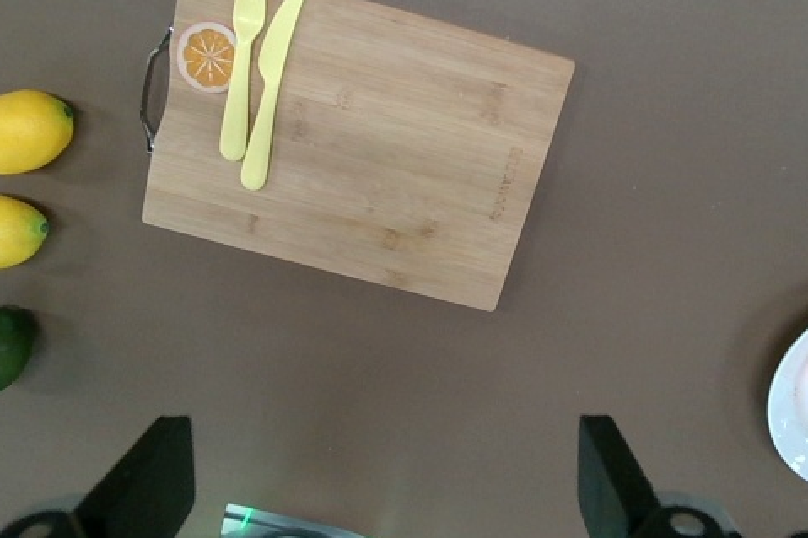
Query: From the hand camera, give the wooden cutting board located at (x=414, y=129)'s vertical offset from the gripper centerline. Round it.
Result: 7 centimetres up
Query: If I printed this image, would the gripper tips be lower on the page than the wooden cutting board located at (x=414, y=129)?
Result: yes
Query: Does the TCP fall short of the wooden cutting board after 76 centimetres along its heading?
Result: no
